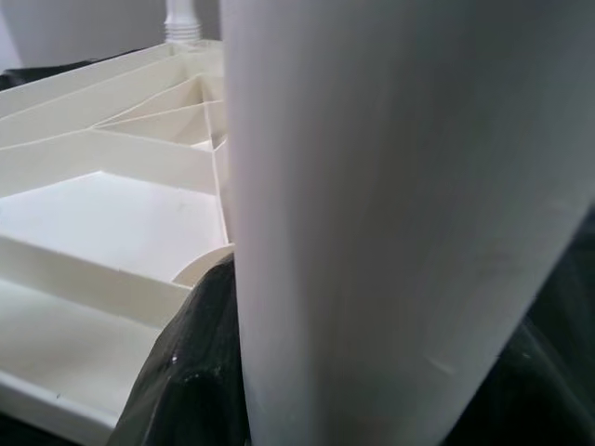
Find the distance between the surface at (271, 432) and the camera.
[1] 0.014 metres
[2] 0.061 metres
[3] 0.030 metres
2
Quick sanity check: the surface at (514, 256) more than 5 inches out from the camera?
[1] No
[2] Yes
1
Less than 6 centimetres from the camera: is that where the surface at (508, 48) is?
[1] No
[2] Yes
2
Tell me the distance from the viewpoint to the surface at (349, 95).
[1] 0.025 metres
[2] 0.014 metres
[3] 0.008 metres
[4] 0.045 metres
4
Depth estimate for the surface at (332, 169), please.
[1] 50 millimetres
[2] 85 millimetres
1
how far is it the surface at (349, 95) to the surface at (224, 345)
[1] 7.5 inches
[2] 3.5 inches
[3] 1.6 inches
3
